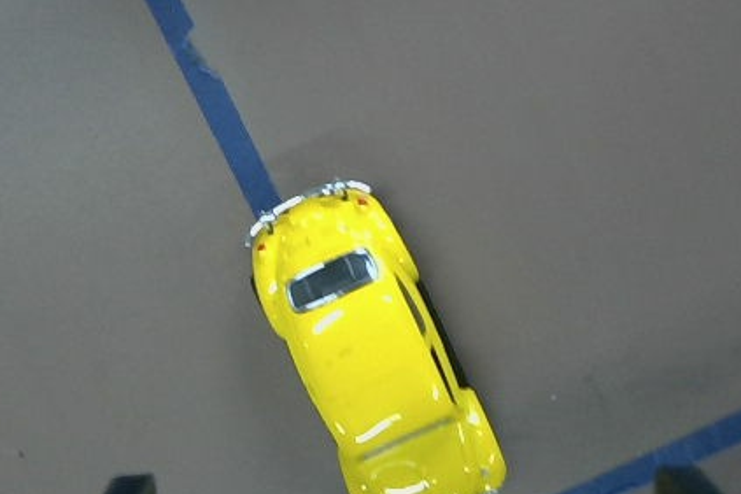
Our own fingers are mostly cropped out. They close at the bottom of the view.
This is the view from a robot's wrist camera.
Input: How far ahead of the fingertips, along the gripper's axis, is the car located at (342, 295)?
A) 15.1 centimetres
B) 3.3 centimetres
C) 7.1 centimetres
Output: C) 7.1 centimetres
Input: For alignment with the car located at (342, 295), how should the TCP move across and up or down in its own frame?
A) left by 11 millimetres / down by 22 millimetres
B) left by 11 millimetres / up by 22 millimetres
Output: B) left by 11 millimetres / up by 22 millimetres
